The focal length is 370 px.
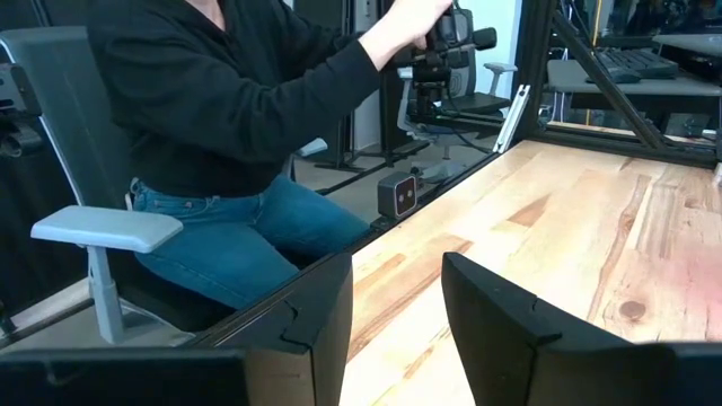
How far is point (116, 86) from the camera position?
45.3 cm

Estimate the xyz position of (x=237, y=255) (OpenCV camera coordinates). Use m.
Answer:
(-0.204, 0.080, 0.582)

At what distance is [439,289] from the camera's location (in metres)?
0.350

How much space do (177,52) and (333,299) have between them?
1.605ft

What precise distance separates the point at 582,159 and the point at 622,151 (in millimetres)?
83

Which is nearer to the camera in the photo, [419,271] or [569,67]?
[419,271]

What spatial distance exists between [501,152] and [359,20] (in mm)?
2069

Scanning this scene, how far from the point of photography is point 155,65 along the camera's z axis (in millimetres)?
447

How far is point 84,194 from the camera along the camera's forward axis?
2.154 ft

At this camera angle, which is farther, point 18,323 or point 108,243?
point 18,323

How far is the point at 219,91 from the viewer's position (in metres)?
0.456

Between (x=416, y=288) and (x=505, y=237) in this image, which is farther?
(x=505, y=237)

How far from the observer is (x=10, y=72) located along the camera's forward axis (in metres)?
0.494

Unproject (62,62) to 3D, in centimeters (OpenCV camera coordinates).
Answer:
(-50.3, -23.6, 60.1)

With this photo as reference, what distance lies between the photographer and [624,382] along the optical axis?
1.62 inches

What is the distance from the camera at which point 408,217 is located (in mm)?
477

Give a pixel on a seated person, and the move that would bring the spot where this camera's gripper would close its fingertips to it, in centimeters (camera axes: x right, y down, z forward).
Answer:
(227, 135), offset (-18.9, -10.8, 36.1)

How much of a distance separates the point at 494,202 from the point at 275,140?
1.013 ft
